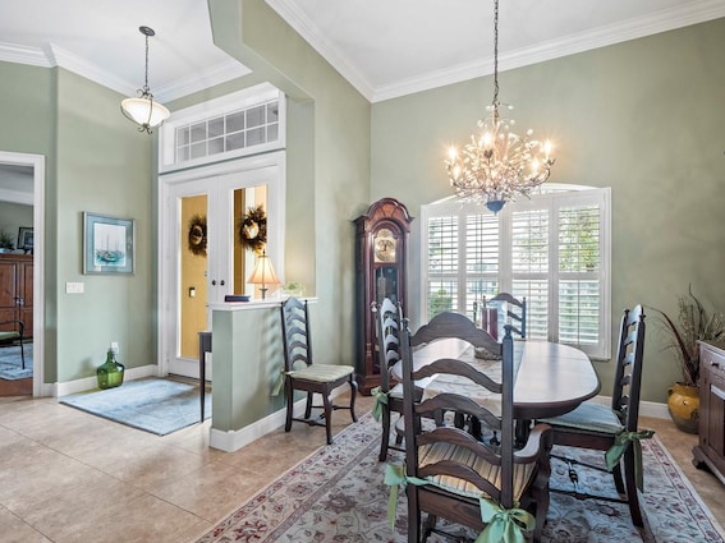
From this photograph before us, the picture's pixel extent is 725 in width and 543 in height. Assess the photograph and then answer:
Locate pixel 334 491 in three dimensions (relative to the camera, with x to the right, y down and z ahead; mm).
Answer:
(-169, 1326, 2130)

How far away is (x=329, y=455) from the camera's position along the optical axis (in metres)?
2.57

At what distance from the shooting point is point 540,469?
1.54 metres

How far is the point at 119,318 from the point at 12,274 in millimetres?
4974

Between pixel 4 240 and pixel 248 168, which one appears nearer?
pixel 248 168

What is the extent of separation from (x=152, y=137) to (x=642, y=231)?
576 centimetres

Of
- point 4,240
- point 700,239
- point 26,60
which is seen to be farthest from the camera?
point 4,240

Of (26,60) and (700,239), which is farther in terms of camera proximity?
(26,60)

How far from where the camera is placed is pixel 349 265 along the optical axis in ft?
13.5

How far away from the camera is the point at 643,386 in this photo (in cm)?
330

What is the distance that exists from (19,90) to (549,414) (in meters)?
5.67

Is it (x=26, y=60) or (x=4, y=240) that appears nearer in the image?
(x=26, y=60)

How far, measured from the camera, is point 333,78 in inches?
154

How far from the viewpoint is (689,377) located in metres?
2.95

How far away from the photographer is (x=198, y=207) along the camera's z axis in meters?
4.60

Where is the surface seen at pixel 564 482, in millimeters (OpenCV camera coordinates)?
(1275, 1333, 2215)

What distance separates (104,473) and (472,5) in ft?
15.0

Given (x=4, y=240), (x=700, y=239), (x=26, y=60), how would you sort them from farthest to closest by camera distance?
(x=4, y=240), (x=26, y=60), (x=700, y=239)

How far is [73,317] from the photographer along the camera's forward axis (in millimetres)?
4053

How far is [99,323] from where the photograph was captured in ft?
14.1

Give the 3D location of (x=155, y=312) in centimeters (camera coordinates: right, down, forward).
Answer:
(-276, 55, 481)

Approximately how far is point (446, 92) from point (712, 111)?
7.91 ft

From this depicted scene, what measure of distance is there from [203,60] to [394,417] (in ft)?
14.2
